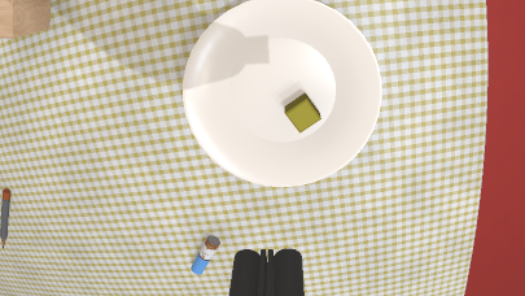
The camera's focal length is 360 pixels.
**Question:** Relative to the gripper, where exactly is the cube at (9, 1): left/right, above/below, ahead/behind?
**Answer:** left by 21.1 cm; up by 8.9 cm; forward by 15.0 cm

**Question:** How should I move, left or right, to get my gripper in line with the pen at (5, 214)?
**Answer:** left

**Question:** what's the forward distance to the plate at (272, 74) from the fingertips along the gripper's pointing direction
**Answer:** approx. 19.9 cm

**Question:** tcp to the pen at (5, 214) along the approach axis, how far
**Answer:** approx. 18.3 cm

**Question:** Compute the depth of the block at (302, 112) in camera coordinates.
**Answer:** approx. 28.7 cm

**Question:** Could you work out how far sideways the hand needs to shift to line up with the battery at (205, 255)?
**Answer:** left by 8.0 cm

